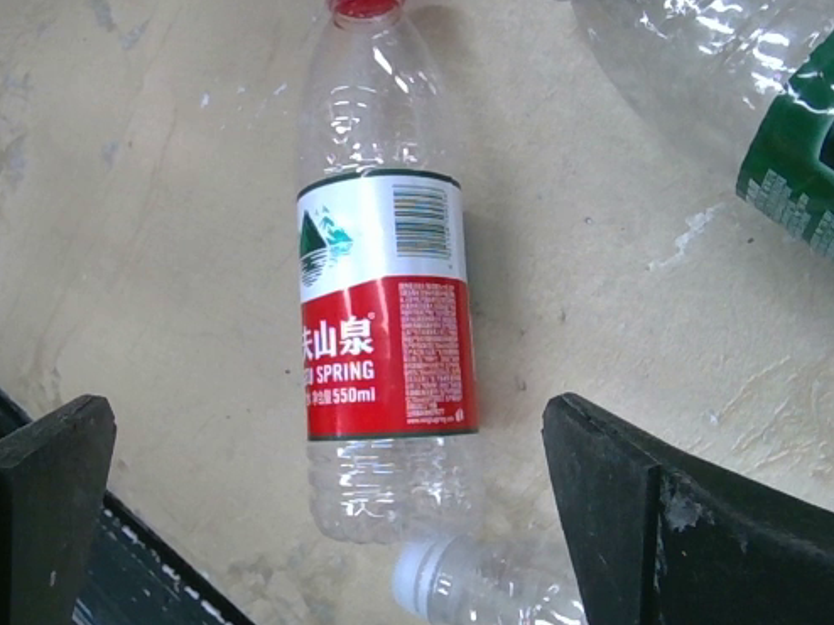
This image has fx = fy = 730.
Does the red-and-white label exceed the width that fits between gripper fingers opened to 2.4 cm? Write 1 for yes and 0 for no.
1

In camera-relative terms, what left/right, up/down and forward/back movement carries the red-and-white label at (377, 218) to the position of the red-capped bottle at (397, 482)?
0.6 cm to the right / 8.7 cm down / 0.9 cm back

